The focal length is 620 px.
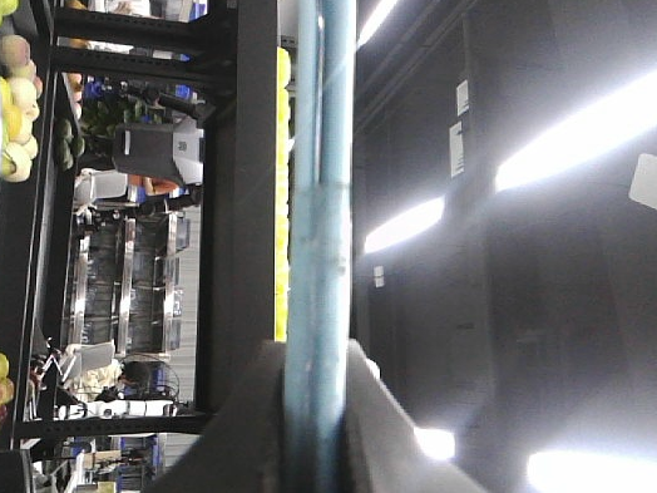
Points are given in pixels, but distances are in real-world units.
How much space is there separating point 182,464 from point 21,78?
1522mm

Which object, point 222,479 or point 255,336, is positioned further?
point 255,336

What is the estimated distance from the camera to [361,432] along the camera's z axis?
0.286 ft

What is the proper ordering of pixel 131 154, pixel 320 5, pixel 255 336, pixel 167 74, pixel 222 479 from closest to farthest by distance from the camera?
pixel 222 479 < pixel 320 5 < pixel 255 336 < pixel 167 74 < pixel 131 154

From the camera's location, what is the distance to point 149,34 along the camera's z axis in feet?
5.84

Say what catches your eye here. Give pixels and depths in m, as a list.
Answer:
- handle [324, 142]: 0.101 m

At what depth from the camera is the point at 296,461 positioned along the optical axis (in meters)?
0.09

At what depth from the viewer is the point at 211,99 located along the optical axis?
77.70 inches

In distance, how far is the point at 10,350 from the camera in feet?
4.74

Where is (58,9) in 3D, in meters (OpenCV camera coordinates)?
(-0.756, -0.664, 1.708)

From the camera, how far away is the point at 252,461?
0.253 feet

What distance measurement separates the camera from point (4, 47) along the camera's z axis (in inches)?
51.67

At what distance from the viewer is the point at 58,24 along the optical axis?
1.72 m

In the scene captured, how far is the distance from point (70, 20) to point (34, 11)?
213 millimetres

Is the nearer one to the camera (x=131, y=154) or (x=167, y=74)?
(x=167, y=74)

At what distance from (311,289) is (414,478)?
0.04 m

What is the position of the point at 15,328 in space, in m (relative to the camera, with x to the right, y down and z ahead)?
(-0.738, 0.192, 1.460)

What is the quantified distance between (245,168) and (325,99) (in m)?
1.37
